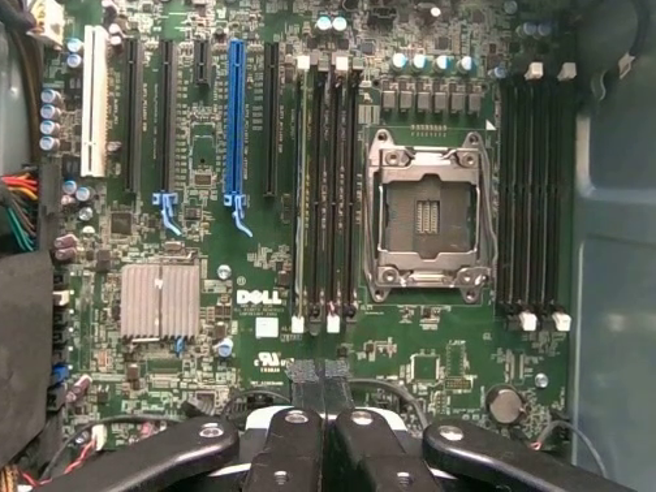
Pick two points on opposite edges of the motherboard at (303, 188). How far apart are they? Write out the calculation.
Actual size ≈ 30.7 cm
Opposite edges: (61, 184), (569, 194)
Size in pixels = sqrt((569 - 61)^2 + (194 - 184)^2) = 508 px
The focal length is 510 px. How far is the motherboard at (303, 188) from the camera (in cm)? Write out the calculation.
Depth = focal length * actual size / size in pixels = 510 * 30.7 / 508 = 30.8 cm
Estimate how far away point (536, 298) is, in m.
0.311
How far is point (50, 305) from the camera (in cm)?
27.7
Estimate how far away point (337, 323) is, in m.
0.295
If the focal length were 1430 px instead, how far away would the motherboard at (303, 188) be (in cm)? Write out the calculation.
Depth = focal length * actual size / size in pixels = 1430 * 30.7 / 508 = 86.4 cm
